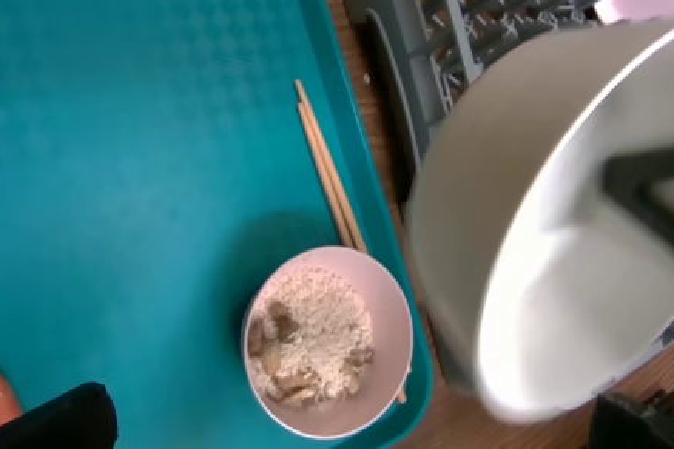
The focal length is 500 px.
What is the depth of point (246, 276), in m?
0.342
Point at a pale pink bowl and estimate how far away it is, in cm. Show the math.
Pixel: (337, 423)
Opposite edges: (264, 407), (393, 278)
Span in pixels = sqrt((393 - 264)^2 + (407 - 278)^2) = 182 px
True span ≈ 11.8 cm
Distance from the camera = focal length * true span / span in pixels = 500 * 11.8 / 182 = 32.4 cm
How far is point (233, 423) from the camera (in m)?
0.327
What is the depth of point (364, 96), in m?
0.407
